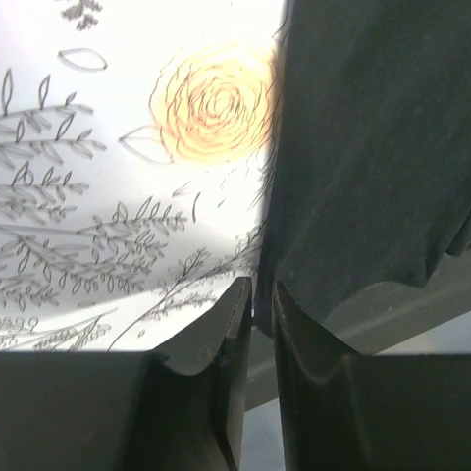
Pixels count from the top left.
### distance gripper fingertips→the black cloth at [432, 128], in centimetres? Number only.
8.8

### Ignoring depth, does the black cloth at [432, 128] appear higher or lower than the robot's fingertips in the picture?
higher

